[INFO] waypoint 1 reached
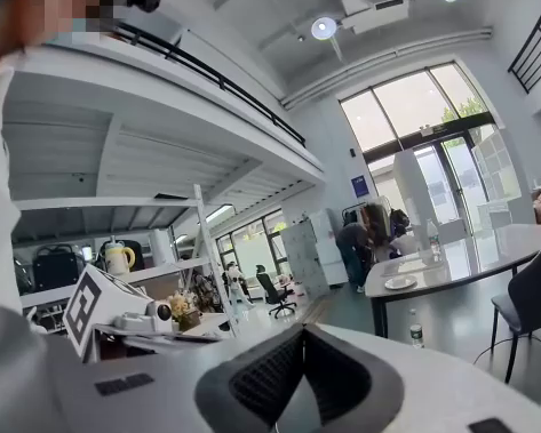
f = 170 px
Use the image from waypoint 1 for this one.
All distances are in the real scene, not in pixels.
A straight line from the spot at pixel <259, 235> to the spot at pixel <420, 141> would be 5.12 metres long.
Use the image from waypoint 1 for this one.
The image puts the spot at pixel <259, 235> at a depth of 5.51 metres.
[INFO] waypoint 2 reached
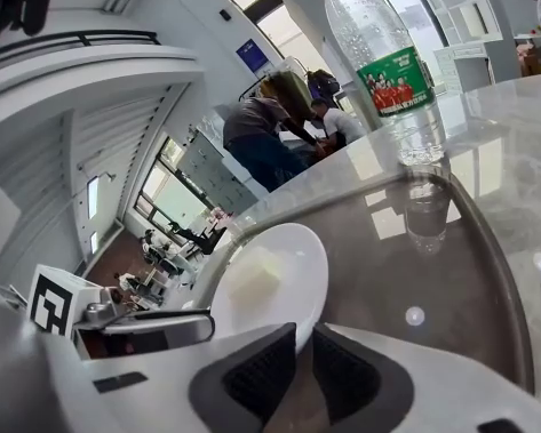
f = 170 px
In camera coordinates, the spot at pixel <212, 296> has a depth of 0.27 metres.
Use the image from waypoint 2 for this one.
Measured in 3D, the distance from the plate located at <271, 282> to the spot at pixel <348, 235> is 0.09 metres.
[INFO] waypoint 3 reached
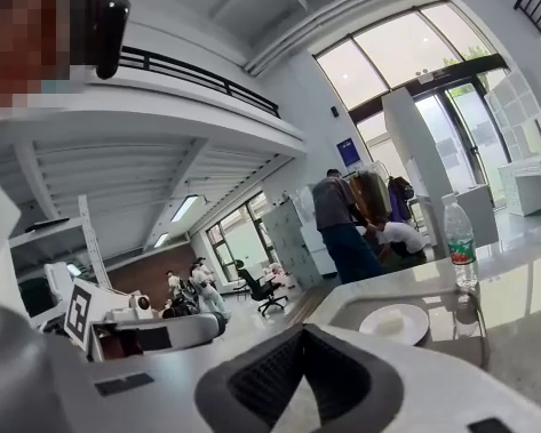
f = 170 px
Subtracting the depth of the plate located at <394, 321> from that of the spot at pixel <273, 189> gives 3.65 metres.
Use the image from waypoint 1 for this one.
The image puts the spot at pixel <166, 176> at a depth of 2.63 metres.
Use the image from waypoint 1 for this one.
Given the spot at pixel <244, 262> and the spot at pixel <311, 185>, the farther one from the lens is the spot at pixel <244, 262>.
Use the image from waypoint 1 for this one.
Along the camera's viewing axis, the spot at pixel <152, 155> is 2.12 metres out.
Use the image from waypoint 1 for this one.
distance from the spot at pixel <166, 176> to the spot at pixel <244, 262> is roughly 3.94 metres
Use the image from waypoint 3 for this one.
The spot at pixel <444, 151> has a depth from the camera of 2.02 metres.
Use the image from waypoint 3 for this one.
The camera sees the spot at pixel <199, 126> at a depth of 1.71 metres.
